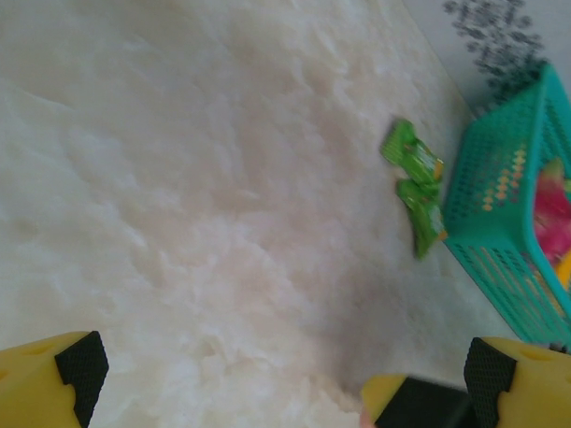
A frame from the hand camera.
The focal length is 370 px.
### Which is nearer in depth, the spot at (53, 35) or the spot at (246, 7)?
the spot at (53, 35)

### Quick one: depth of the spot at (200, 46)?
25.4 centimeters

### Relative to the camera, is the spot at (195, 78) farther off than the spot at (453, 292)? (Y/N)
N

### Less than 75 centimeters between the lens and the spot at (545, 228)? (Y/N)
Y

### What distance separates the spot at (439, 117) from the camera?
46.3 centimeters

